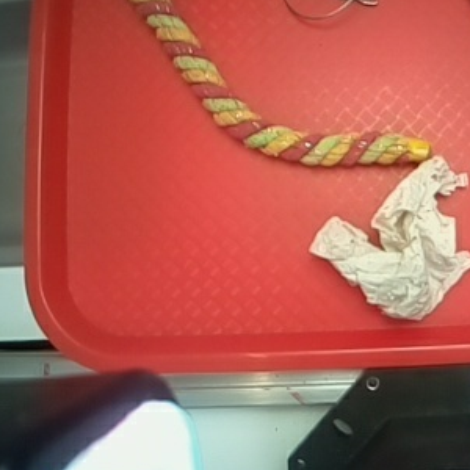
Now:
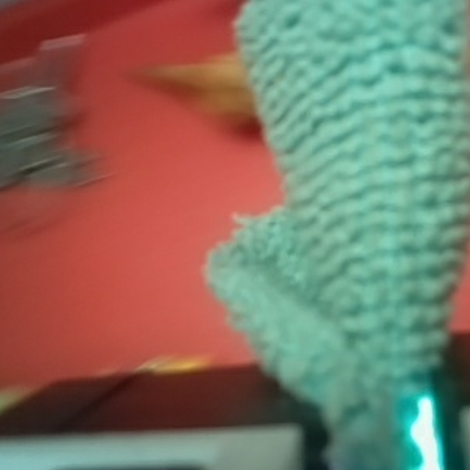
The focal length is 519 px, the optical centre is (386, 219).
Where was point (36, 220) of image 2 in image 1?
[329, 18]
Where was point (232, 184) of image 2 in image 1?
[467, 38]
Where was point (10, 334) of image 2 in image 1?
[297, 88]
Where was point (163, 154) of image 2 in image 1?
[426, 2]
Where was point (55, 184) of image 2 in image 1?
out of view
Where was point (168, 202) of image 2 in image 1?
[422, 36]
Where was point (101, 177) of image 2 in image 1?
[380, 4]
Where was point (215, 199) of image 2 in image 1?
[454, 45]
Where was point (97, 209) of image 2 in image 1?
[374, 24]
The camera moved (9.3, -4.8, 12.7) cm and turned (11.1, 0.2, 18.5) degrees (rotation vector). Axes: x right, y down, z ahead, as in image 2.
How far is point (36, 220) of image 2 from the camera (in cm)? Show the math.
In image 1: (329, 18)
Lens distortion: too large to triangulate
Estimated depth ≈ 23.1 cm
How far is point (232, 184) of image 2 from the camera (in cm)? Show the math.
In image 1: (467, 38)
Lens distortion: small
Without the rotation = (467, 38) rotated by (-11.1, -0.2, -18.5) degrees = (418, 128)
Shift in x = 418 - 232 = 186 px
Pixels from centre = 418 - 386 = 32 px
Depth = (focal length · move right - pixels from centre · move ahead) / shift = (519 · 9.3 - 32 · 12.7) / 186 = (4826.7 - 406.4) / 186 = 4420.3 / 186 = 23.8 cm
